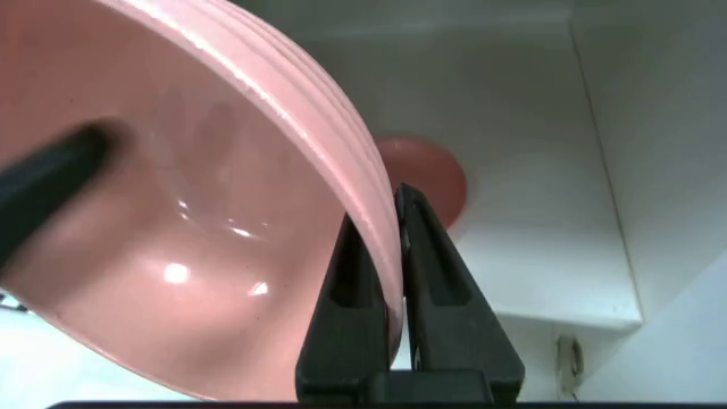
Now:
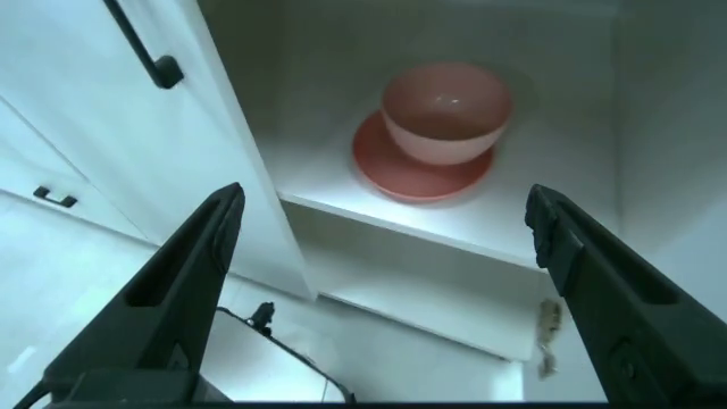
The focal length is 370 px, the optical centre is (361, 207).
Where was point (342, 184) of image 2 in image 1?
hidden
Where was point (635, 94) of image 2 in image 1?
[613, 103]
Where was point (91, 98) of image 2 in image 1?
out of view
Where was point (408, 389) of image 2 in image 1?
out of view
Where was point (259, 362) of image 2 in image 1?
out of view
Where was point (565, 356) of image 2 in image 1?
out of view
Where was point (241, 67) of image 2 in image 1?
hidden
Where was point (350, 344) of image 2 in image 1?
out of view
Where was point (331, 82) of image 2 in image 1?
hidden
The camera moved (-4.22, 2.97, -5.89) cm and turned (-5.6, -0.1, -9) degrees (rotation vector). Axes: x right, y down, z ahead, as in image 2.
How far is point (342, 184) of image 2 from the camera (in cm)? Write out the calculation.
In image 1: hidden, so can't triangulate
Estimated depth ≈ 42.5 cm
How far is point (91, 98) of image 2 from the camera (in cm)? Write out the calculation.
In image 1: out of view, so can't triangulate
Estimated depth ≈ 35.7 cm
